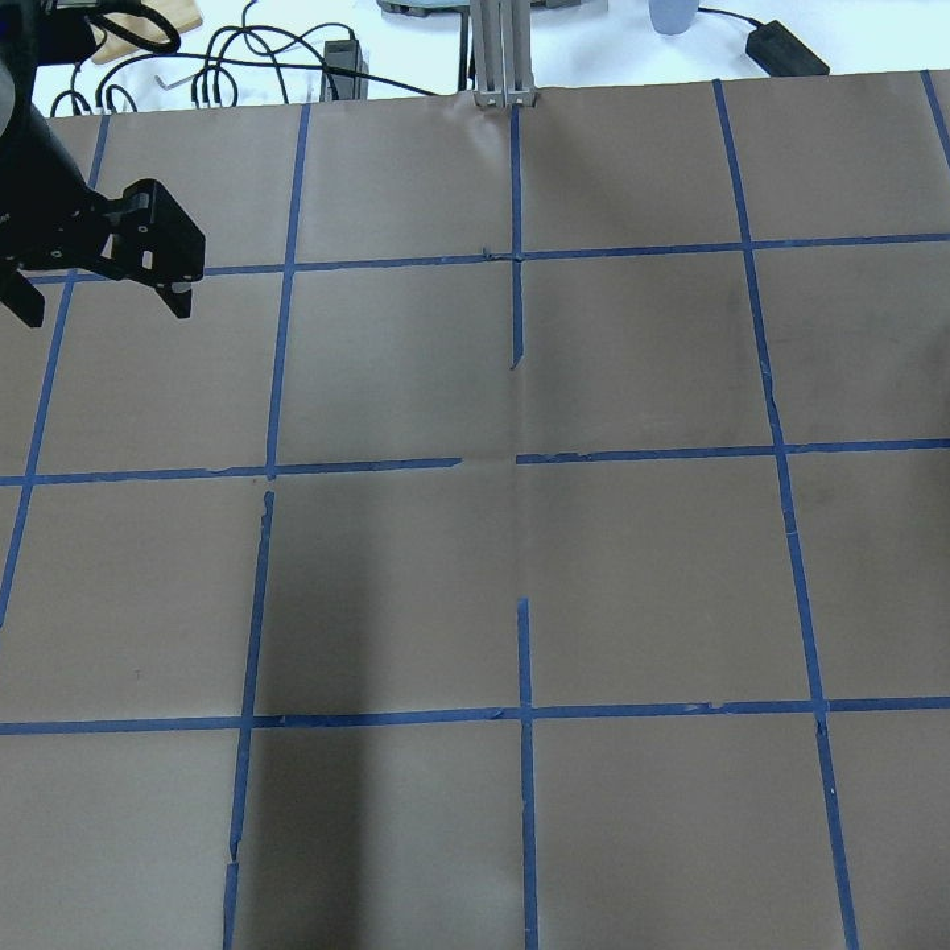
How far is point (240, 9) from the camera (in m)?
1.28
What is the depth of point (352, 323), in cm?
95.8
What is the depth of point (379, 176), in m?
1.04
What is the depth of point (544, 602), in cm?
82.7
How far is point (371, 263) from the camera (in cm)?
99.0
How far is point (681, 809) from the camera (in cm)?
74.7
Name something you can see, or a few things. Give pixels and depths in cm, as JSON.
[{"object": "black power adapter", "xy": [772, 46], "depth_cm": 116.4}, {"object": "aluminium frame post", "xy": [503, 36], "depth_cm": 97.7}, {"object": "blue cup on desk", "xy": [672, 17], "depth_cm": 119.1}]
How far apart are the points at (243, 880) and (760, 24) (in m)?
1.16
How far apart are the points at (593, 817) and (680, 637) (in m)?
0.17
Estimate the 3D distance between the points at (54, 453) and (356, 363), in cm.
31.0
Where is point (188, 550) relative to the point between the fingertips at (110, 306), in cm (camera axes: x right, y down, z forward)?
-5.5, 17.4, 30.2
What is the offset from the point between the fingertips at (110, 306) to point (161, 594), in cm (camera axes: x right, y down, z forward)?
-7.2, 21.3, 28.3
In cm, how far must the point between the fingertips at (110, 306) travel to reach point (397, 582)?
37.0
